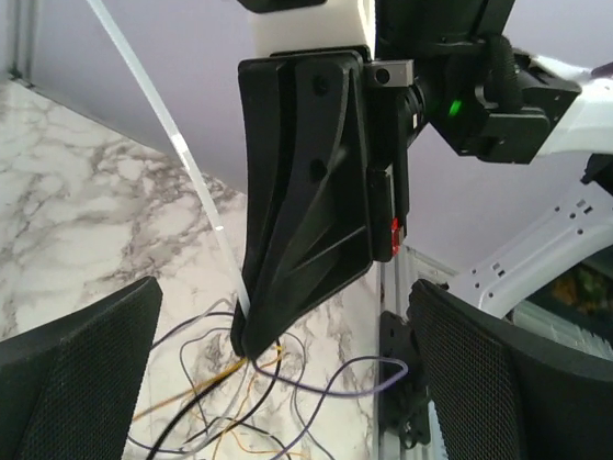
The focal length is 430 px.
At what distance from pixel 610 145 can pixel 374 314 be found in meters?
0.417

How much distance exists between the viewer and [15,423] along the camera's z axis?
69mm

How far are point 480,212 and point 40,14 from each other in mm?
846

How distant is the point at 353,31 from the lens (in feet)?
0.591

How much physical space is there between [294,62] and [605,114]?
23.8cm

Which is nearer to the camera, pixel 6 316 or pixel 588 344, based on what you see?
pixel 6 316

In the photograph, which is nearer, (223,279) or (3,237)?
(3,237)

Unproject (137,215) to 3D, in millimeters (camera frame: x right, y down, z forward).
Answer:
(-239, -20, 599)

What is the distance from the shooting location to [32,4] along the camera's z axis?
0.693 meters

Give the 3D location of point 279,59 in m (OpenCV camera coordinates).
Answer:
(-0.012, -0.073, 0.185)

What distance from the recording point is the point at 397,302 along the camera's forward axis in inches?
28.53

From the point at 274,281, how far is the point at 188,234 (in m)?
0.469

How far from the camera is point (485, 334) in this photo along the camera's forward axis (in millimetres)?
95

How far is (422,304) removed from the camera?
0.445 ft

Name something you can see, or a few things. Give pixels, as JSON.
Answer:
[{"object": "zip tie", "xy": [176, 145]}, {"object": "wires", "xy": [248, 416]}]

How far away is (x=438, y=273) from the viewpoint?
2.777 feet

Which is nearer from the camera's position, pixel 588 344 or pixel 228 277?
pixel 228 277

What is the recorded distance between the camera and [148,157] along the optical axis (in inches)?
27.84
